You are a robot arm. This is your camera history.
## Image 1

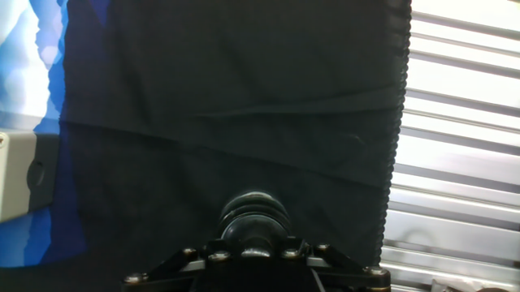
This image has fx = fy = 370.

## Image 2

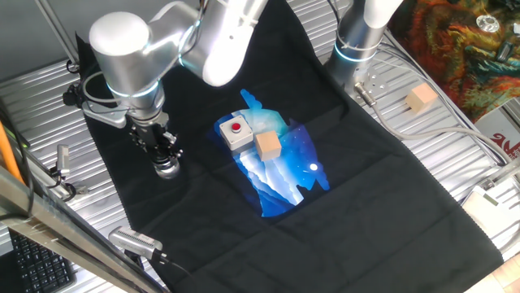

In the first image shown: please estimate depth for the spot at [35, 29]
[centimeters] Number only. 36.3
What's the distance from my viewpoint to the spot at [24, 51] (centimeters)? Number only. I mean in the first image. 36.2
